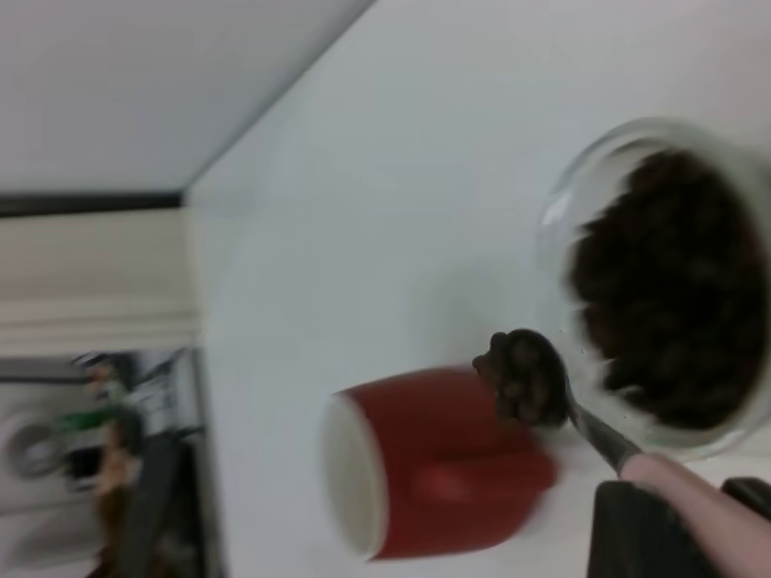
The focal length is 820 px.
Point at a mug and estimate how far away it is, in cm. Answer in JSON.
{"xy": [429, 477], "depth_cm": 33.8}
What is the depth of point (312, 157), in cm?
60.7
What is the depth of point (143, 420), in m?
1.818
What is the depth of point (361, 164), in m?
0.535
